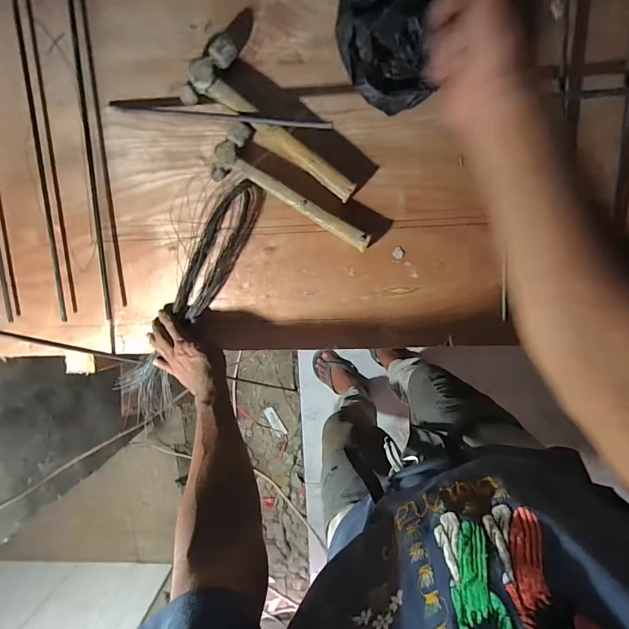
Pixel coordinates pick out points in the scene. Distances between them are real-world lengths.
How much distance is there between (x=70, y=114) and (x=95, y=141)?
0.242 ft

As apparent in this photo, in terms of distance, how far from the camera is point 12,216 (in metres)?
0.68

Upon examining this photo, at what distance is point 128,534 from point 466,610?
66.30 inches

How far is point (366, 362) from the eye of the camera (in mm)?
1393

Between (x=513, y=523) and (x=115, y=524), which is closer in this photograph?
(x=513, y=523)

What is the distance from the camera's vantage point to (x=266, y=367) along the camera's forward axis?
1430 mm

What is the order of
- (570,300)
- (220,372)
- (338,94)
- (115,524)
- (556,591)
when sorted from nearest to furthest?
(556,591) < (570,300) < (220,372) < (338,94) < (115,524)

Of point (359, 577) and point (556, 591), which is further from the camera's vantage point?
point (359, 577)

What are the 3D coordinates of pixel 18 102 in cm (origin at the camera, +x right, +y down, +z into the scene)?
(-51.5, -36.4, 67.7)

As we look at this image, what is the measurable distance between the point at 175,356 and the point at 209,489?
252 mm

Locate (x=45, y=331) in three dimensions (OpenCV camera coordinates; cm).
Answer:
(-45.5, 3.0, 62.7)

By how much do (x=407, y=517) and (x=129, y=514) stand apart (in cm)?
155.8

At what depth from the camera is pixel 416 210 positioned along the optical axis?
619 millimetres

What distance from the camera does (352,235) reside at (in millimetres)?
607

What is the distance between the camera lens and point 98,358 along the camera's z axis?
67.0 cm

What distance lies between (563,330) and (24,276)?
0.80m

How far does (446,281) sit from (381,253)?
0.11 meters

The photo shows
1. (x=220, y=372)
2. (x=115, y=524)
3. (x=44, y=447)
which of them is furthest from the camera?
(x=115, y=524)

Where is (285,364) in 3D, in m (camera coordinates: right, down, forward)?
(-0.113, 0.195, 1.430)

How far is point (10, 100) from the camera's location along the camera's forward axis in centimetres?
67.4

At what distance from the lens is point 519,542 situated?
0.24m

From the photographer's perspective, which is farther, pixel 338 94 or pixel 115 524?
pixel 115 524

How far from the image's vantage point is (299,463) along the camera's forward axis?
144.4 cm
